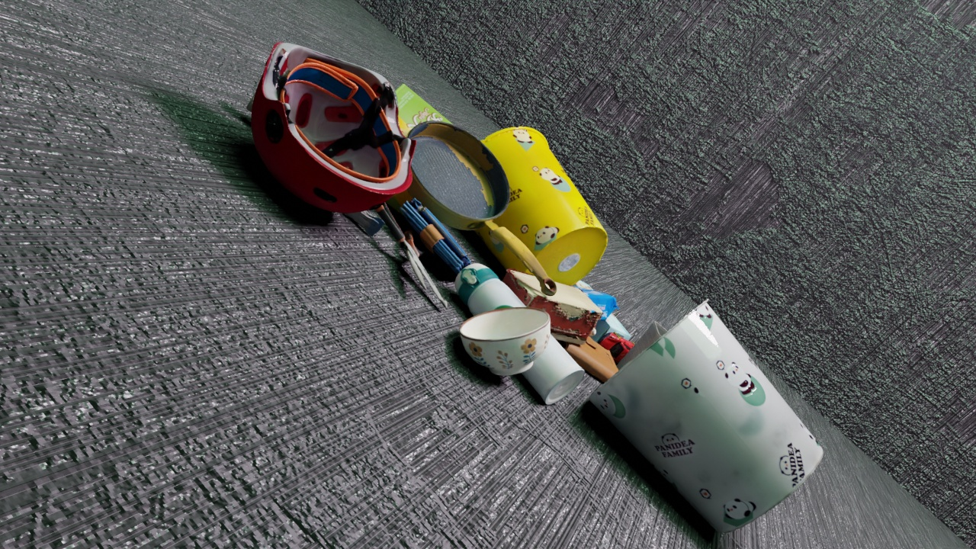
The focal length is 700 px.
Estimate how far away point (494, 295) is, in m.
0.92
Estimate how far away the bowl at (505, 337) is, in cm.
87.1
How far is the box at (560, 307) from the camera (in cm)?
110.9
